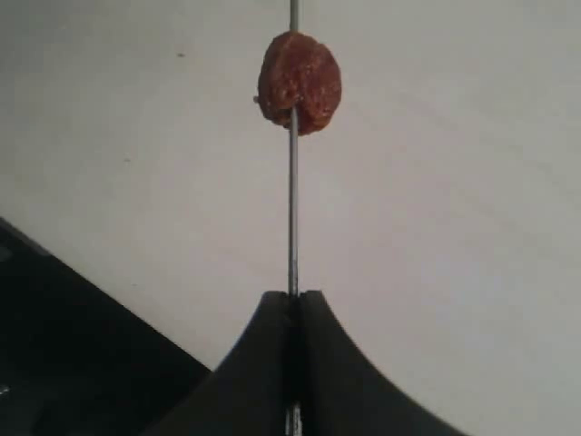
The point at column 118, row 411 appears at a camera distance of 31.2 centimeters.
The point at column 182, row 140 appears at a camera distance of 28.5 centimeters.
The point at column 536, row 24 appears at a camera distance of 22.9 centimeters.
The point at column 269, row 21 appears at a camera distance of 26.4 centimeters.
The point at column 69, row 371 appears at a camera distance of 32.0 centimeters.
